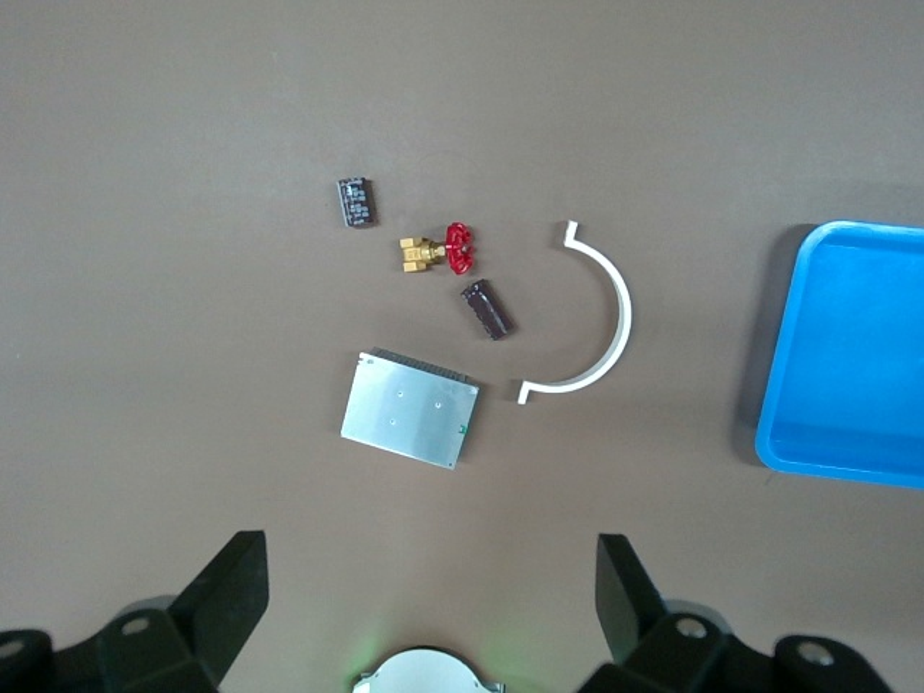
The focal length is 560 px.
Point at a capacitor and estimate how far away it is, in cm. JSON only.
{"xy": [488, 309], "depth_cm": 58.5}
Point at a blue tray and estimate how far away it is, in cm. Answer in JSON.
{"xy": [852, 433], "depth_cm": 60.6}
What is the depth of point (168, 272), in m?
0.622
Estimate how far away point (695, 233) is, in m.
0.575
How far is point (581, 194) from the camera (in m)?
0.575
